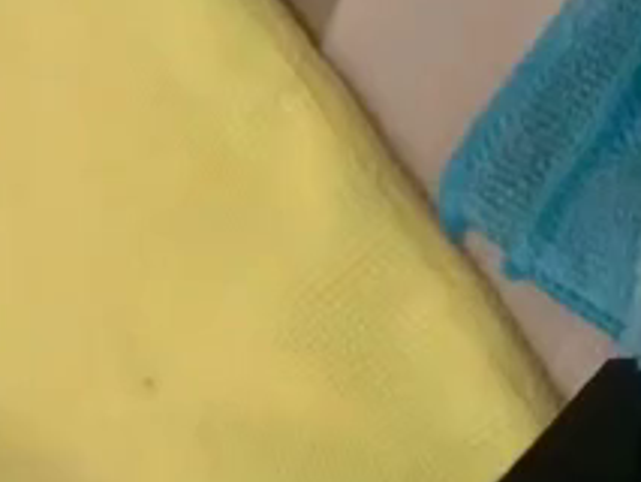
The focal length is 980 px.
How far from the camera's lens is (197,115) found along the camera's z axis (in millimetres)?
197

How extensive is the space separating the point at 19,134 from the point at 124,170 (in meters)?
0.029

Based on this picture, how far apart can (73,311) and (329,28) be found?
0.083m

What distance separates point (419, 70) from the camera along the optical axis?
0.176 metres

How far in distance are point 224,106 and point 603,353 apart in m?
0.085

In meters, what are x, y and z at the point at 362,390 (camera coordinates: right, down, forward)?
(0.008, 0.027, 0.181)

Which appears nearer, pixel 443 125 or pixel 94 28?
pixel 443 125

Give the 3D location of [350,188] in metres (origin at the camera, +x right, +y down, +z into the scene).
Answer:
(0.006, -0.009, 0.179)

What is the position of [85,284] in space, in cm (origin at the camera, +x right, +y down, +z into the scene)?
(-4.6, 0.9, 21.9)

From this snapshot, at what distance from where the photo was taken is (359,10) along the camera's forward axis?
0.598 feet

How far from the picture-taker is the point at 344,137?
179mm

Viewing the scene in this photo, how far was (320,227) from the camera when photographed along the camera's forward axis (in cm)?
18.3

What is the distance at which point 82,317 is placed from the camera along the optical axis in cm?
22.0

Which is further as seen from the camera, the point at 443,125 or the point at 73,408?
the point at 73,408

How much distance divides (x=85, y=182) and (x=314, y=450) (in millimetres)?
74

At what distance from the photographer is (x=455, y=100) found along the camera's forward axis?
0.173 m

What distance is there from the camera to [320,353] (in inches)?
7.33

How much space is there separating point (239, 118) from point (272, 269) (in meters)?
0.029

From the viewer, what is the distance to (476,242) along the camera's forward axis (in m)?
0.171

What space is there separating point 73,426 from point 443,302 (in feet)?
0.305
